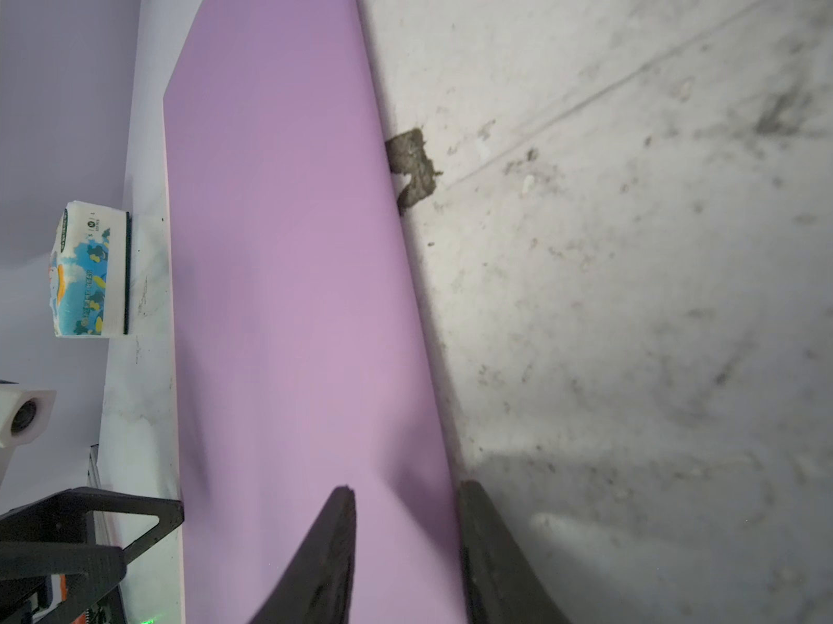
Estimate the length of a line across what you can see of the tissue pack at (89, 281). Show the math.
Physical size ≈ 13.9 cm
Edges: (87, 337), (92, 204)
Size in the image = √((92 - 87)² + (337 - 204)²) = 133 px
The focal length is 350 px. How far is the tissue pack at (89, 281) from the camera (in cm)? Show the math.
Distance from the camera = focal length · physical size / size in the image = 350 · 13.9 / 133 = 36.6 cm
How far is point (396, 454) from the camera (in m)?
0.11
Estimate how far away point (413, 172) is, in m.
0.11
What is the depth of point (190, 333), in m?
0.24
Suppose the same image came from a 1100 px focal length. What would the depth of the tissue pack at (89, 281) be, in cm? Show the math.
Distance from the camera = focal length · physical size / size in the image = 1100 · 13.9 / 133 = 115.0 cm
